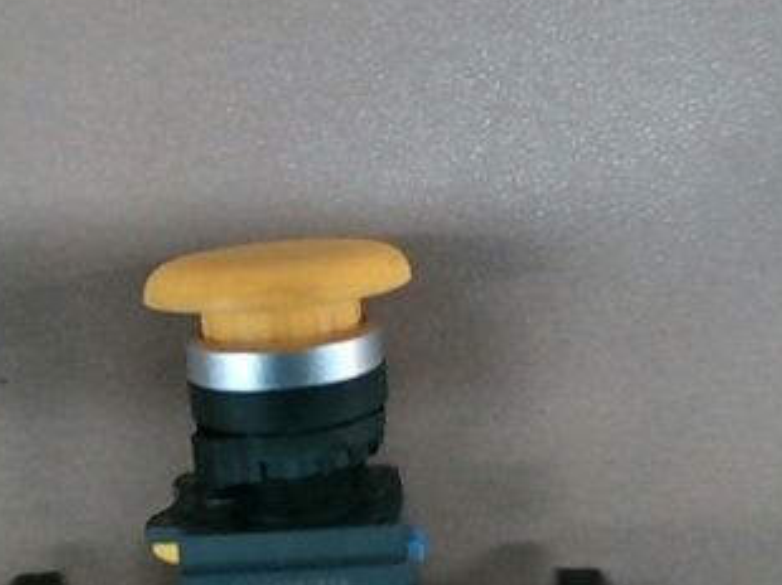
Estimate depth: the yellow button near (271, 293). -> 14.4 centimeters.
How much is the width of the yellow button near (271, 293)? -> 1.6 centimeters.
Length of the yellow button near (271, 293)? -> 3.5 centimeters.
